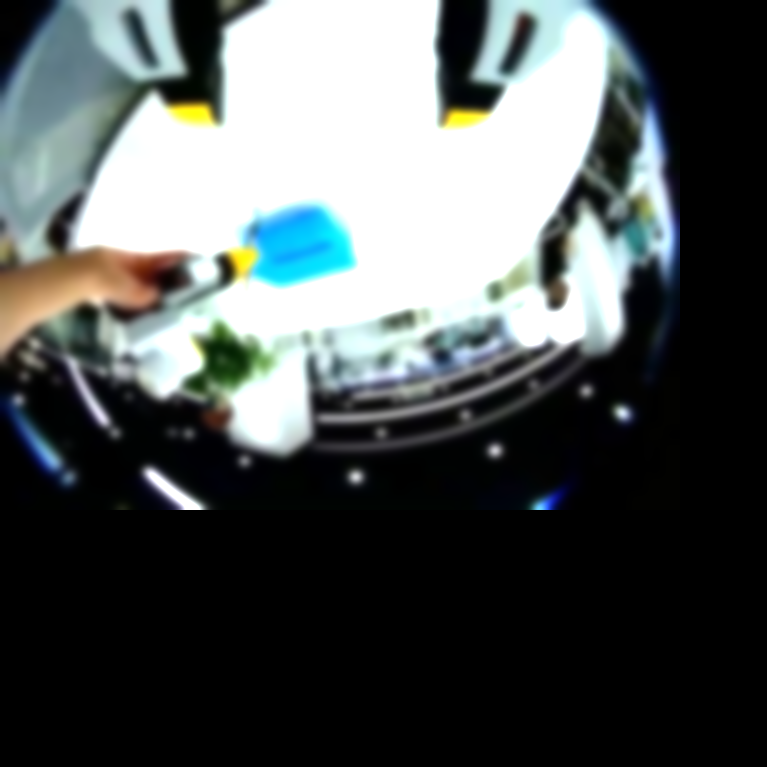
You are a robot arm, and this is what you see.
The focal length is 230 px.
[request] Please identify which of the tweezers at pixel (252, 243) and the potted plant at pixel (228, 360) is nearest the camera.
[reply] tweezers
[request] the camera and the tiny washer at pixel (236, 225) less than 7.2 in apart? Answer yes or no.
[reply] no
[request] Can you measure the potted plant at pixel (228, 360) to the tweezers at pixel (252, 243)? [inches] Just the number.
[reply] 21.8
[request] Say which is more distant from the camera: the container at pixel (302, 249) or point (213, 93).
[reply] container at pixel (302, 249)
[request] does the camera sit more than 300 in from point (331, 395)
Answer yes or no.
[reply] no
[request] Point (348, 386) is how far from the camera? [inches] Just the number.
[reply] 164.4
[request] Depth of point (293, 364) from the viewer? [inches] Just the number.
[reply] 112.0
